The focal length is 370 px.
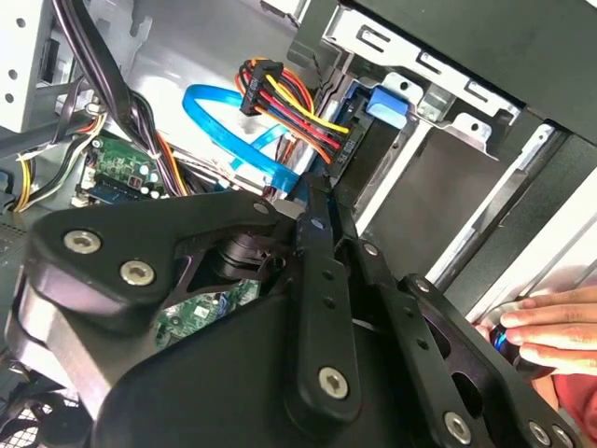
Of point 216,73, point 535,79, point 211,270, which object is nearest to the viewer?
point 211,270

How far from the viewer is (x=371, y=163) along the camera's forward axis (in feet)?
0.56

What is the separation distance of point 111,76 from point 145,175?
0.456 ft

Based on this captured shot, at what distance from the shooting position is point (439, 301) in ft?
0.37

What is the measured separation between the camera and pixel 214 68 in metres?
0.29

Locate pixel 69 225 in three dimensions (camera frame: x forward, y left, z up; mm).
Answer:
(70, 43, -1)

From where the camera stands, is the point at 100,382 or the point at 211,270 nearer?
the point at 100,382

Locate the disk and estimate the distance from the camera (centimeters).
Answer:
(378, 159), 16.8 centimeters

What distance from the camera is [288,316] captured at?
8.0 centimetres

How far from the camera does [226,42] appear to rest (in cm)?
28.7

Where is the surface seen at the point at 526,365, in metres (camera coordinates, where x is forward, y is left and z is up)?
(0.358, -0.225, -0.140)

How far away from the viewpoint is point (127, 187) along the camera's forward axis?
31.8cm

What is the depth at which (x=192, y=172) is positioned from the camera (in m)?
0.27

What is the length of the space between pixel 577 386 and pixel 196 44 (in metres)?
0.73

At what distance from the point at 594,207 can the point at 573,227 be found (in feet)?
0.08

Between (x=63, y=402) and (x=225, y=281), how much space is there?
337 mm

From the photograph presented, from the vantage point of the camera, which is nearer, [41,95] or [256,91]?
[256,91]

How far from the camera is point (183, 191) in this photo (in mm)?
264

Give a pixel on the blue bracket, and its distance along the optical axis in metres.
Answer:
(387, 104), 0.155 metres
